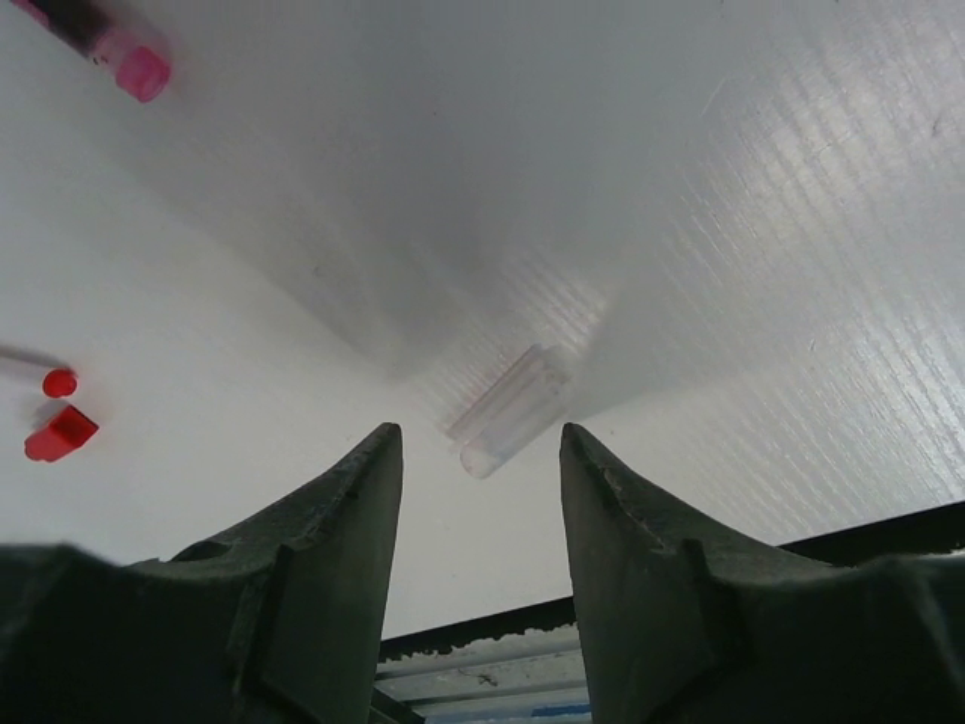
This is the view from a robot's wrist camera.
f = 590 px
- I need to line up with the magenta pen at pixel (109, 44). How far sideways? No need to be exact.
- For the magenta pen at pixel (109, 44): 7 cm left.
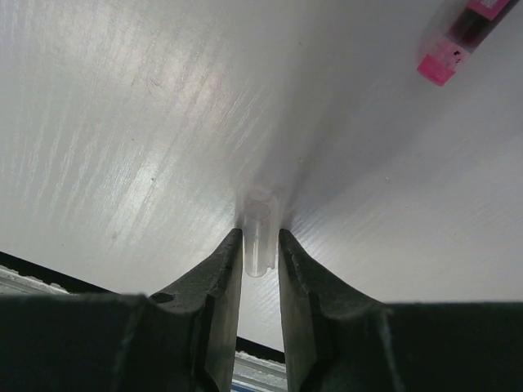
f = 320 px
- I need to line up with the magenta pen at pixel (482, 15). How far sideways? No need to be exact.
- For the magenta pen at pixel (482, 15): 6 cm right.
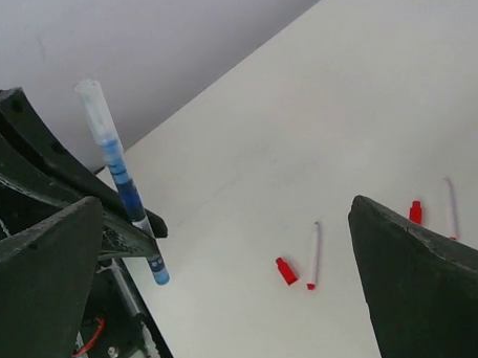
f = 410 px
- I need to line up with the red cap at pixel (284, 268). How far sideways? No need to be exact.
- For the red cap at pixel (284, 268): 7 cm right.
